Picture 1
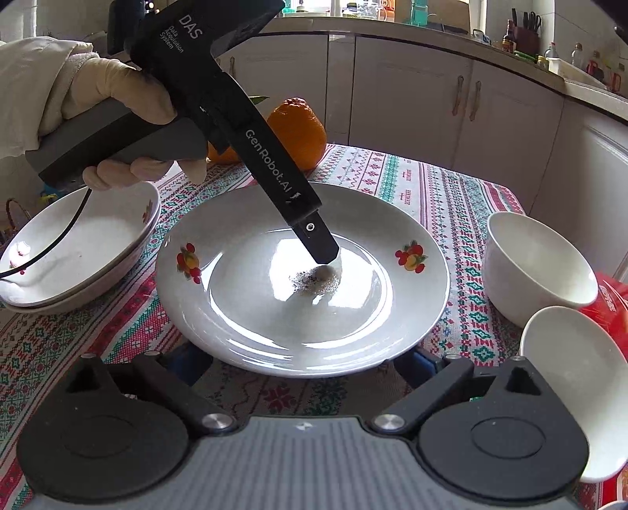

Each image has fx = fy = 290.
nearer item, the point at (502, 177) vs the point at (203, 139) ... point at (203, 139)
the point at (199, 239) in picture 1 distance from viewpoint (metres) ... 0.179
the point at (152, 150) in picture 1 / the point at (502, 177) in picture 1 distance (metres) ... 1.109
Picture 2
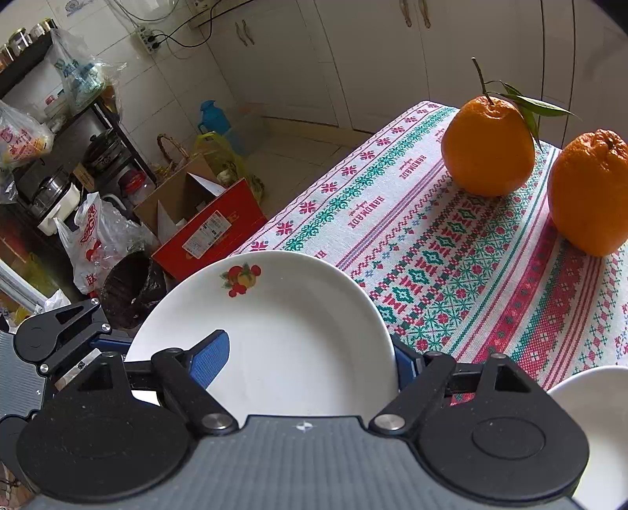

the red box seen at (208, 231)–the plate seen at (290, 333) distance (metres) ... 0.625
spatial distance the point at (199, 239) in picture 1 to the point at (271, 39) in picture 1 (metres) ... 0.959
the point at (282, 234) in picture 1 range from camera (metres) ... 0.203
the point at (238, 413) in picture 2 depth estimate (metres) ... 0.148
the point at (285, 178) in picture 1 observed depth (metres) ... 0.133
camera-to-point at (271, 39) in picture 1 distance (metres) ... 0.761
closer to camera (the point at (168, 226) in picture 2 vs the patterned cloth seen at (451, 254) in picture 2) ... patterned cloth seen at (451, 254) in picture 2
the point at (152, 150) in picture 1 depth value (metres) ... 0.156
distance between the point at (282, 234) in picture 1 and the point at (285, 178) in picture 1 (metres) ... 0.072
